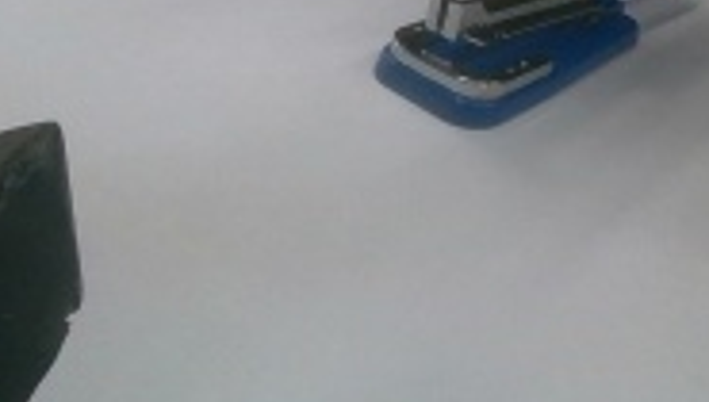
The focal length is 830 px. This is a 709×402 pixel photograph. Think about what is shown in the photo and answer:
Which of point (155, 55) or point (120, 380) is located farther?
point (155, 55)

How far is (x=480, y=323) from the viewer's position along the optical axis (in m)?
0.228

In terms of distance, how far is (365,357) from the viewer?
0.703 ft

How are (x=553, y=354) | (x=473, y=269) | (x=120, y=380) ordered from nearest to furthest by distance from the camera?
(x=120, y=380) < (x=553, y=354) < (x=473, y=269)

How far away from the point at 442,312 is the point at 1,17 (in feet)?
0.704

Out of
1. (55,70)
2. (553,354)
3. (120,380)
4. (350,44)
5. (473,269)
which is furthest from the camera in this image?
(350,44)

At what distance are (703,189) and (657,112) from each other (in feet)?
0.165

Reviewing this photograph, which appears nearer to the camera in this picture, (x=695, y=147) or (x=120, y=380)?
(x=120, y=380)

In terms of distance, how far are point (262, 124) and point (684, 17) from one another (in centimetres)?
24.4

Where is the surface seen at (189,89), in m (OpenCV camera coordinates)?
(-0.059, -0.041, 0.301)

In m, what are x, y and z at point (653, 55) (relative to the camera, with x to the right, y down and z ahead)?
(0.137, -0.067, 0.372)

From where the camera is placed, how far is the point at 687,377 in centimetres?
22.1

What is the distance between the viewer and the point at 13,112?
0.276 metres

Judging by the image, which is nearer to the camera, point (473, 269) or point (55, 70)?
point (473, 269)

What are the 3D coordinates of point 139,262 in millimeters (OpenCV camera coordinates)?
(-58, 16, 231)

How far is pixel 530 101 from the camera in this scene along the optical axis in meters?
0.317

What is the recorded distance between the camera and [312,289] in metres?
0.231

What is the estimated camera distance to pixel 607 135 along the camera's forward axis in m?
0.311

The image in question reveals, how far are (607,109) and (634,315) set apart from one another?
0.379 feet

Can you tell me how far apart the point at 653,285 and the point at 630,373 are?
0.126 feet

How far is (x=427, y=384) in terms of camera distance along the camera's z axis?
21.0 centimetres

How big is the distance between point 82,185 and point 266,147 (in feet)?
0.196

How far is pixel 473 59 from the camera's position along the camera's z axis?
307 mm
